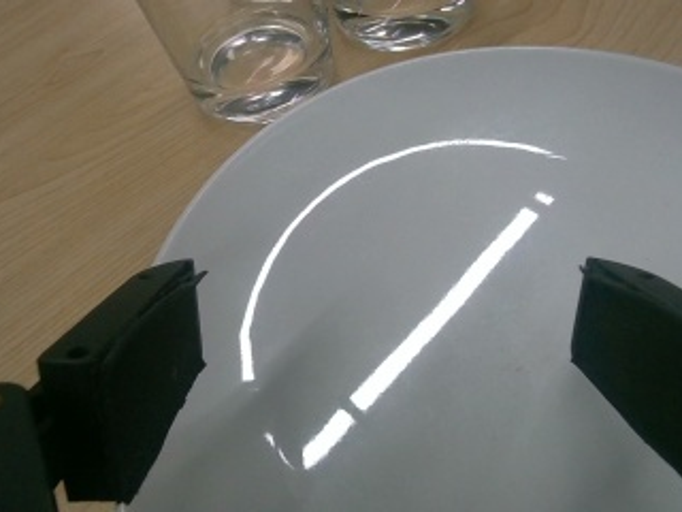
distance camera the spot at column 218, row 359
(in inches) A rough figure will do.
approx. 5 inches
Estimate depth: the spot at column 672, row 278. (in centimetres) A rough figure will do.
approx. 13 centimetres
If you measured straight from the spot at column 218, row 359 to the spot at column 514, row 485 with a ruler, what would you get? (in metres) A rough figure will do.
approx. 0.08 metres
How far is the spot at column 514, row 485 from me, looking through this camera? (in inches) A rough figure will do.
approx. 4 inches
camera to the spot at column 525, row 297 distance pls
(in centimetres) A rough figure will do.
approx. 13 centimetres
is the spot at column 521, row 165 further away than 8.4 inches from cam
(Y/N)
N
